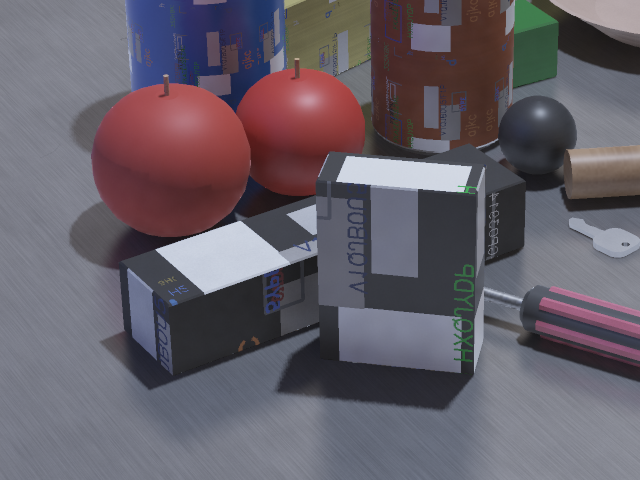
Operator: How big is the depth gap between the ball located at (537, 134) and the box located at (401, 261) (cm)?
Robot: 15.0 cm
Operator: Depth estimate for the key located at (608, 238), please. (in cm)
Robot: 108.7 cm
Operator: The point at (334, 68) and the point at (174, 267): which one is nearer to the camera?
Robot: The point at (174, 267)
Operator: When you look at this photo, can you tell me which of the two, the point at (365, 332) or the point at (340, 53), is positioned farther away from the camera that took it?
Robot: The point at (340, 53)
Operator: Estimate depth: the point at (407, 0). (in cm)
Robot: 112.3 cm
Operator: Based on this photo, what's the distance between the key located at (608, 238) and the box located at (401, 261) (cm)?
Robot: 15.5 cm
